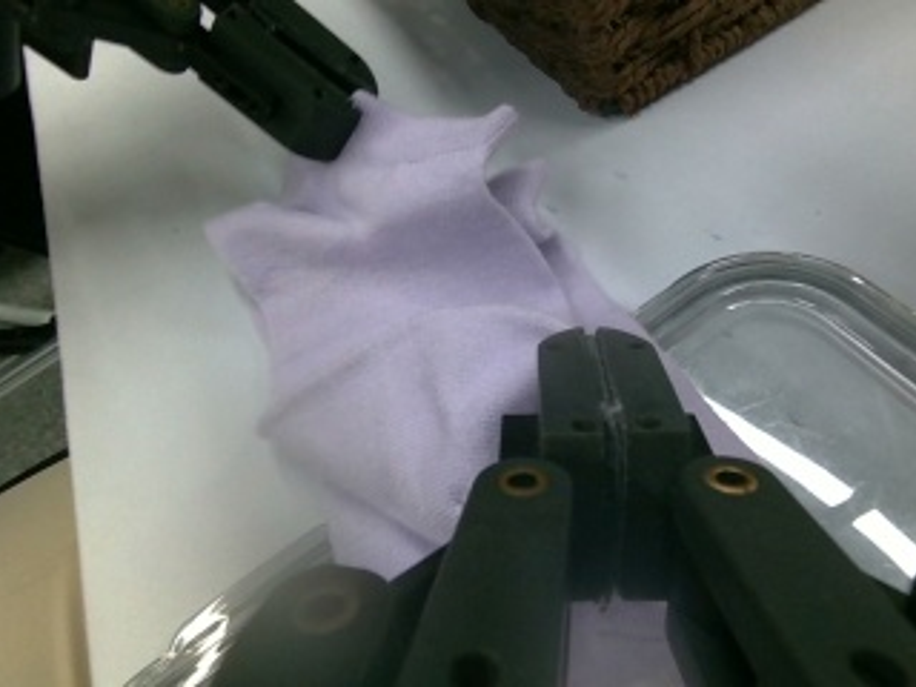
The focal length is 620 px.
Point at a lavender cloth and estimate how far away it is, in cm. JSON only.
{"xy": [405, 270], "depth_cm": 16.3}
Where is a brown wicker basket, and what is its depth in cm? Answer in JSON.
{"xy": [619, 50], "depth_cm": 17.0}
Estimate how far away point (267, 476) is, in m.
0.154
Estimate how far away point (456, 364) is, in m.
0.127
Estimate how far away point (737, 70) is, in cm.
18.8
